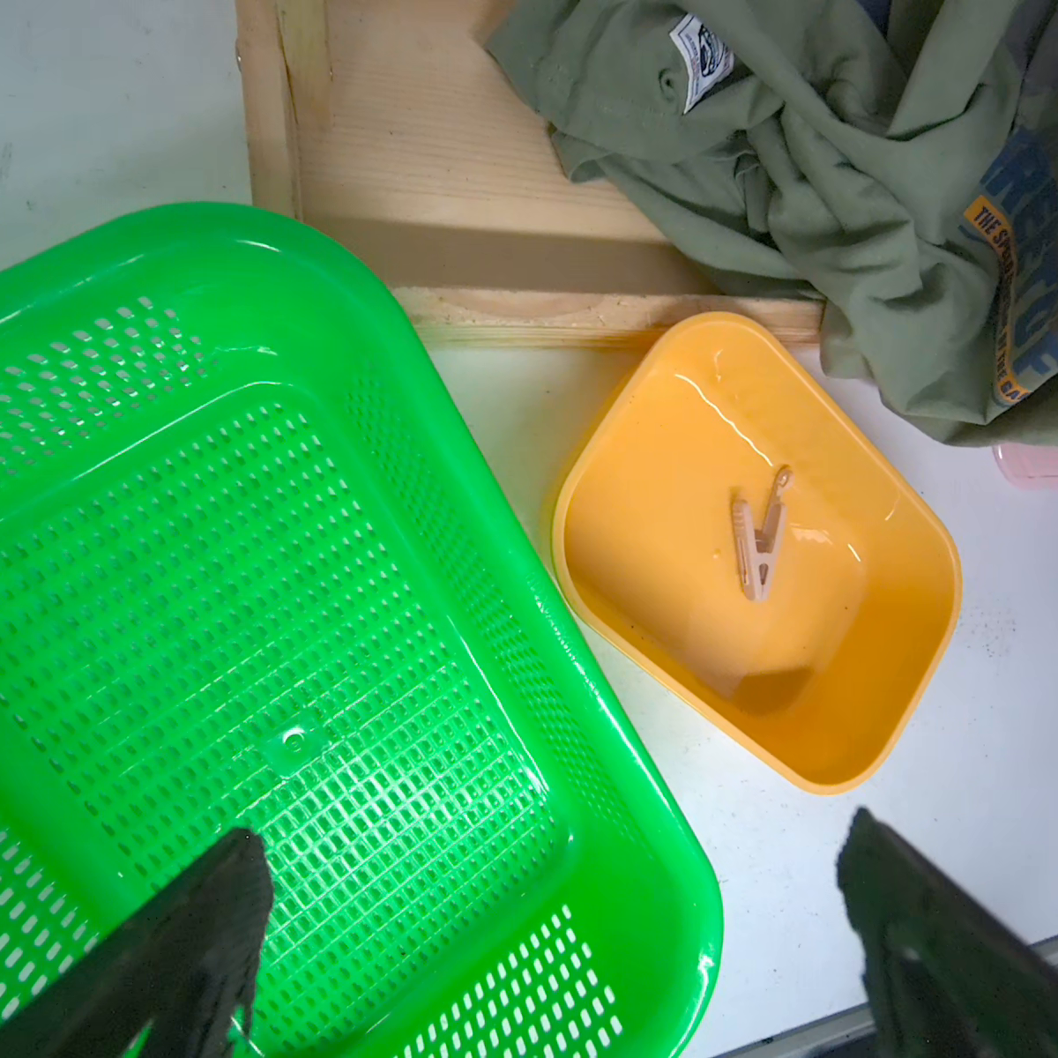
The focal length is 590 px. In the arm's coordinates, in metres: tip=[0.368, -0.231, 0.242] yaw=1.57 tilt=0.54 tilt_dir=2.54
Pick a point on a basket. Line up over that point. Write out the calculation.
Basket: pixel (291, 229)
Spot straight below the gripper: (421, 614)
Gap right in the picture ≈ -0.049 m
Gap up in the picture ≈ 0.139 m
Picture right, in the arm's axes = (cos(yaw), sin(yaw)) = (cos(1.57), sin(1.57)) = (0.001, 1.000)
Picture up, in the arm's axes = (-sin(yaw), cos(yaw)) = (-1.000, 0.001)
Move = gap right · picture right + gap up · picture up = -0.049 · (0.001, 1.000) + 0.139 · (-1.000, 0.001) = (-0.139, -0.049) m
Goal = tip + move = (0.368, -0.231) + (-0.139, -0.049) = (0.229, -0.280) m
Length of the move = √((-0.139)² + (-0.049)²) = 0.147 m
Lined up before moving (within 0.02 m)? 0.147 ≥ 0.02, so no
